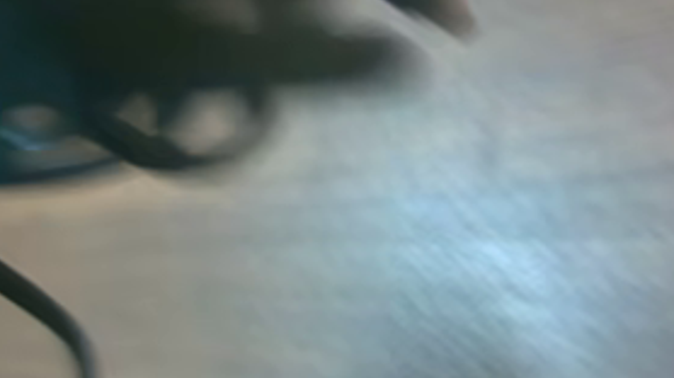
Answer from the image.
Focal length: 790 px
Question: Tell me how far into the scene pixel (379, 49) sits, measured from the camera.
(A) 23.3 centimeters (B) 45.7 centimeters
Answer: (A) 23.3 centimeters

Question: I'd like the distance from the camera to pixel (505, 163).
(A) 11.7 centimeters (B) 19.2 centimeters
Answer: (B) 19.2 centimeters

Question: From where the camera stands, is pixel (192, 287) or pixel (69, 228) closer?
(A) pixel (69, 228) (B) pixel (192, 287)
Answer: (B) pixel (192, 287)

